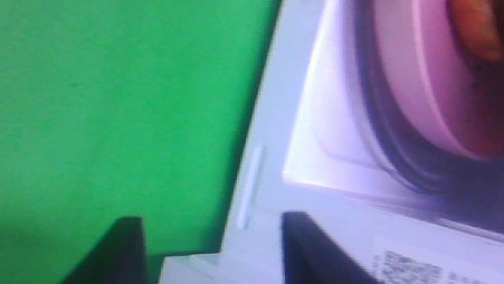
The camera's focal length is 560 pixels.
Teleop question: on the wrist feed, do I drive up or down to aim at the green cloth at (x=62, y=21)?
up
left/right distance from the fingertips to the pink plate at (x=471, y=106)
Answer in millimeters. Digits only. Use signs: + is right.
165
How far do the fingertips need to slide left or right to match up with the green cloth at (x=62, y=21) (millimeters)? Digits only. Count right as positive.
-53
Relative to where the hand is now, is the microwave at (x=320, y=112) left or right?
right
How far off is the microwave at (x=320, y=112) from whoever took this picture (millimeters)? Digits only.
270
